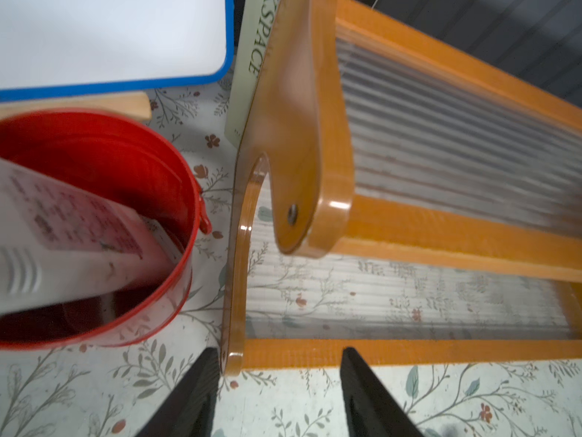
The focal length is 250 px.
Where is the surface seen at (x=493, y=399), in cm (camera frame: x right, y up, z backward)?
(21.3, -17.8, -27.3)

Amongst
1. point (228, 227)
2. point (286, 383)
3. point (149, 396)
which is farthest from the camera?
point (228, 227)

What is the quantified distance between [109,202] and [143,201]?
44 mm

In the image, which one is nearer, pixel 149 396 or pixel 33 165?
pixel 33 165

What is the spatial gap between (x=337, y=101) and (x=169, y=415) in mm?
94

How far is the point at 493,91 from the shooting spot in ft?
0.57

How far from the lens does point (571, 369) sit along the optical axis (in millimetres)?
336

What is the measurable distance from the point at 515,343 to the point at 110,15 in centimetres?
43.8

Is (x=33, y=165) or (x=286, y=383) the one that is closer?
(x=33, y=165)

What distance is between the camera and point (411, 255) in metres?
0.09

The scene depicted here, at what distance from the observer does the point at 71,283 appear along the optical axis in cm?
7.9

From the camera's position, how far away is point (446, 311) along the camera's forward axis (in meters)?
0.29

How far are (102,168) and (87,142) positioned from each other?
2.2 centimetres

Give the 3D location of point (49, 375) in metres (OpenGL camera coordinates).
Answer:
(-0.155, -0.094, -0.151)

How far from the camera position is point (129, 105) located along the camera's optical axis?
0.485 ft

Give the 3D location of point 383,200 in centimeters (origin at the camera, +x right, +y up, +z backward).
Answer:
(3.3, 0.6, -9.3)

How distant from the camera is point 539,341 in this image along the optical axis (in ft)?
0.98

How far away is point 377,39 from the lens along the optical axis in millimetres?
143

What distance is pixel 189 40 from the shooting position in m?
0.16

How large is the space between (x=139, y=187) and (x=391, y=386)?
266mm

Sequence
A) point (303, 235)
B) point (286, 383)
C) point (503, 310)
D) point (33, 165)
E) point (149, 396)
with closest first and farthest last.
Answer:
1. point (303, 235)
2. point (33, 165)
3. point (149, 396)
4. point (286, 383)
5. point (503, 310)

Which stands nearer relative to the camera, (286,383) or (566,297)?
(286,383)

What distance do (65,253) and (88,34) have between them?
0.12 m
